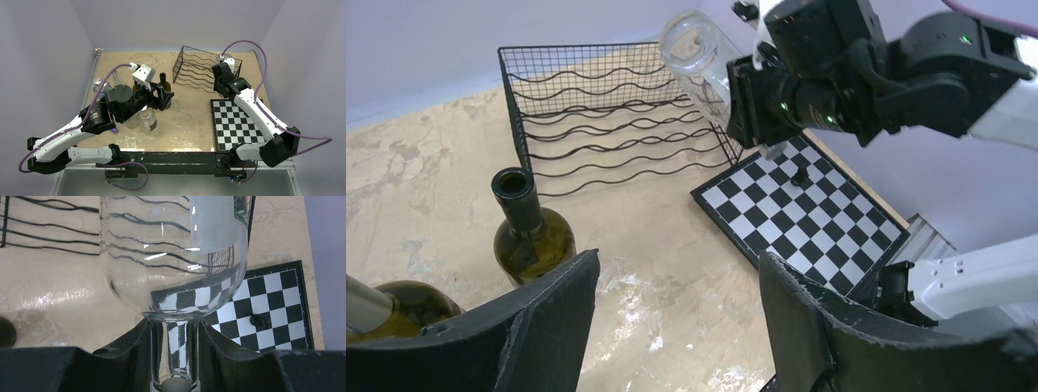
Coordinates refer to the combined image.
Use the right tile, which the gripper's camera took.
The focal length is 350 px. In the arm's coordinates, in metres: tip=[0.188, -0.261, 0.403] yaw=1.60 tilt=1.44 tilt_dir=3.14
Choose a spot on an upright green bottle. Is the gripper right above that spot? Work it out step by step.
Upright green bottle: pixel (532, 237)
Where the gripper would land: (625, 379)
Error right in the picture ≈ -0.105 m
Error up in the picture ≈ 0.085 m
Picture right, in the arm's axes = (cos(yaw), sin(yaw)) = (cos(1.60), sin(1.60)) = (-0.029, 1.000)
Picture up, in the arm's axes = (-sin(yaw), cos(yaw)) = (-1.000, -0.029)
Move = error right * picture right + error up * picture up = -0.105 * (-0.029, 1.000) + 0.085 * (-1.000, -0.029) = (-0.082, -0.107) m
Goal = tip + move = (0.188, -0.261) + (-0.082, -0.107) = (0.106, -0.368) m
Length of the move = sqrt((-0.082)^2 + (-0.107)^2) = 0.135 m
Lined up (within 0.02 m)? 0.135 >= 0.02, so no
